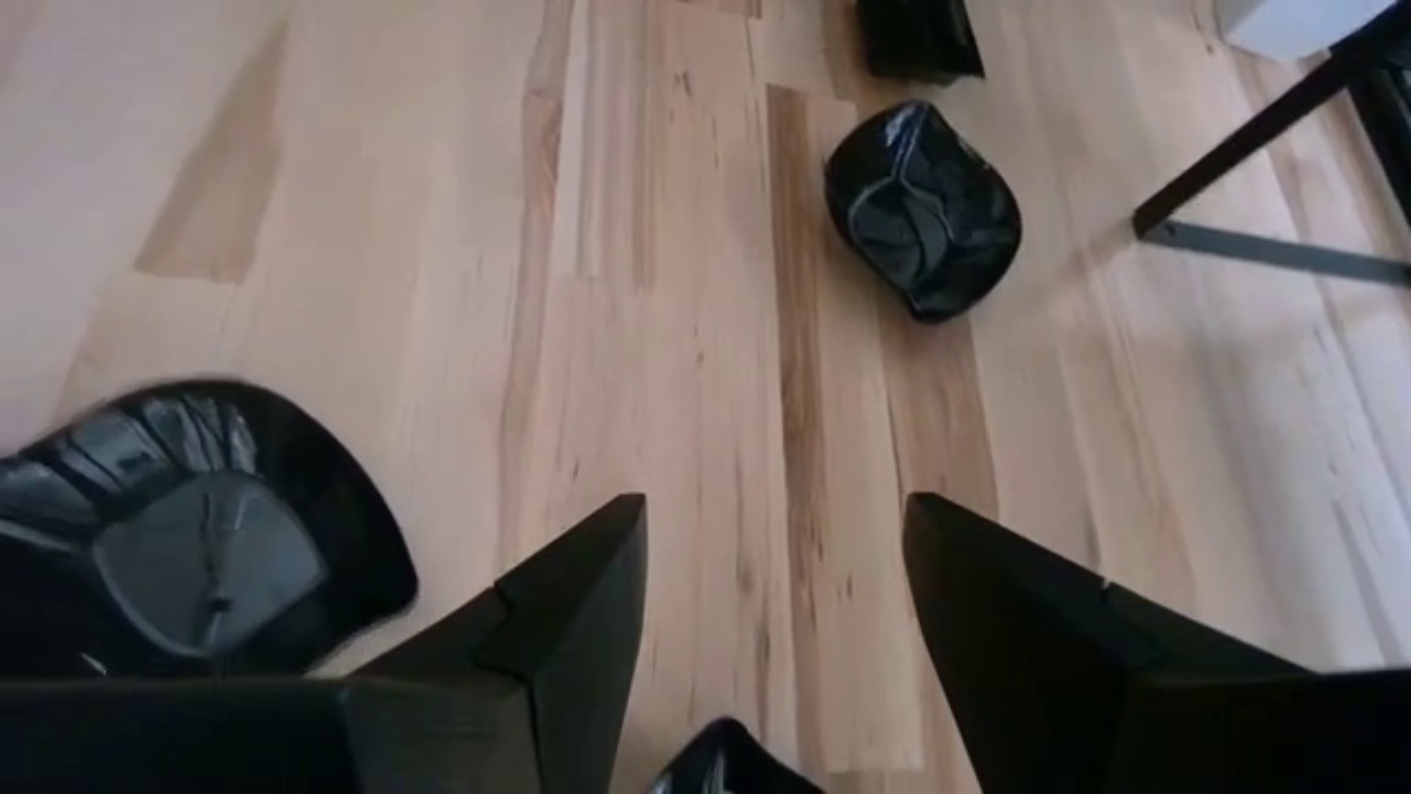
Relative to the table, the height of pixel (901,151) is 3 cm.
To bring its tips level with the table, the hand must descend 13 cm.
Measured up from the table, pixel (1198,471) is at 0 cm.
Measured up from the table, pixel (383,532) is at 2 cm.
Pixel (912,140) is 3 cm above the table.
